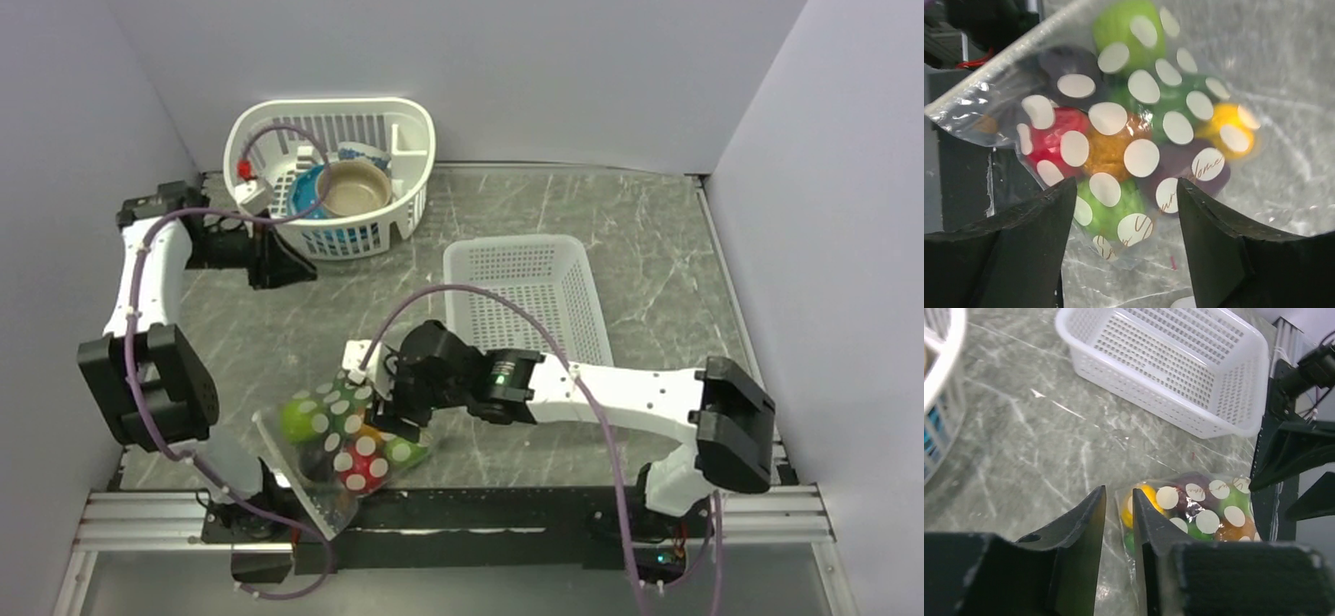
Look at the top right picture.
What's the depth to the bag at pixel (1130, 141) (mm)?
193 mm
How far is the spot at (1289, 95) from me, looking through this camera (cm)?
31.5 cm
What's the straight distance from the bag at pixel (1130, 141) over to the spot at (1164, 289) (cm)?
19.8 cm
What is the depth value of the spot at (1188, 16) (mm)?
314 mm
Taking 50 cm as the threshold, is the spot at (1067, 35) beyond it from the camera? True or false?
false
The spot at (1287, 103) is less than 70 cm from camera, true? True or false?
true
